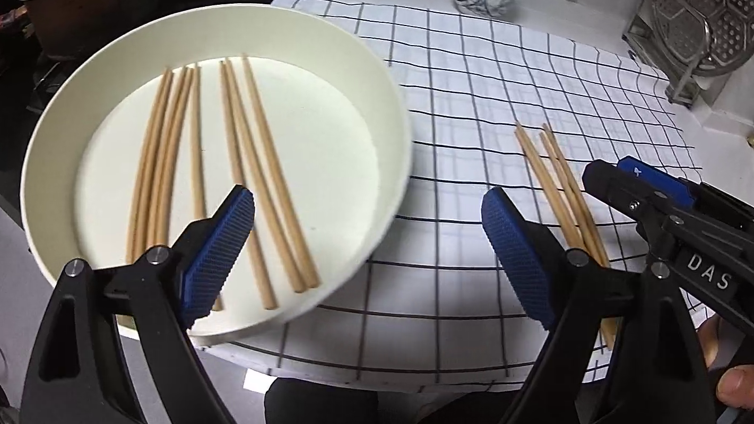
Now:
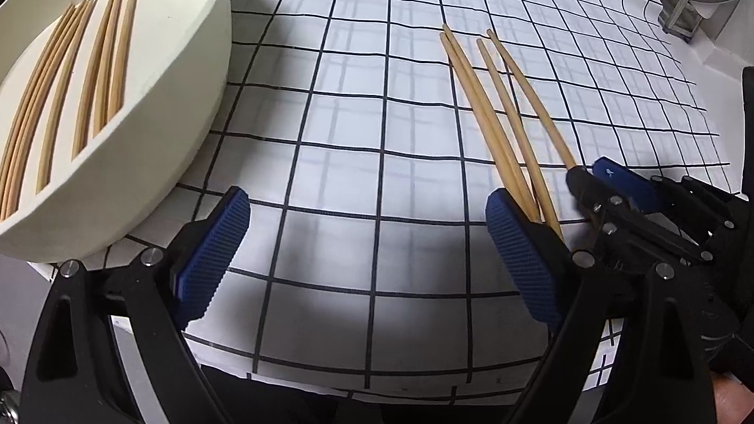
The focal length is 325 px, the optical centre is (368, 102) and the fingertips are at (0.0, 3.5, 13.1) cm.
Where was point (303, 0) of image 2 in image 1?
[406, 95]
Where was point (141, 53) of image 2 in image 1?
[287, 140]
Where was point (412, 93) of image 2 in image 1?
[504, 180]
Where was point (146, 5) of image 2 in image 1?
[268, 88]
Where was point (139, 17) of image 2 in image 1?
[266, 100]
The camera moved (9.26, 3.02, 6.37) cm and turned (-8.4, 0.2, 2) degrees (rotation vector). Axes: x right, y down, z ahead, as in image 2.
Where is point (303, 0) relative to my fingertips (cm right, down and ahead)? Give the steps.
Match in image 1: (406, 95)
Lens distortion: small
Corrected for the turn = (406, 95) rotated by (8.4, -0.2, -2) degrees = (404, 46)
Disparity in x = 404 − 303 = 101 px
Pixels from centre = 404 − 368 = 36 px
Depth = (focal length × move right − pixels from centre × move ahead) / disparity = (325 × 9.26 − 36 × 6.37) / 101 = (3009.5 − 229.32) / 101 = 2780.18 / 101 = 27.5 cm
Right of the camera ≈ -5.8 cm
Down from the camera ≈ -9.0 cm
From the fingertips = (right, down, depth) − fingertips = (-5.8, -9.0, 27.5) − (0.0, 3.5, 13.1) = (-5.8, -12.5, 14.4) cm
Between the fingers? no
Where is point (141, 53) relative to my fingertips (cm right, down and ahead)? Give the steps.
Match in image 1: (287, 140)
Lens distortion: too large to triangulate
Depth ≈ 18.2 cm
Right of the camera ≈ -15.6 cm
Down from the camera ≈ -3.3 cm
From the fingertips = (right, down, depth) − fingertips = (-15.6, -3.3, 18.2) − (0.0, 3.5, 13.1) = (-15.6, -6.8, 5.1) cm
Between the fingers? no
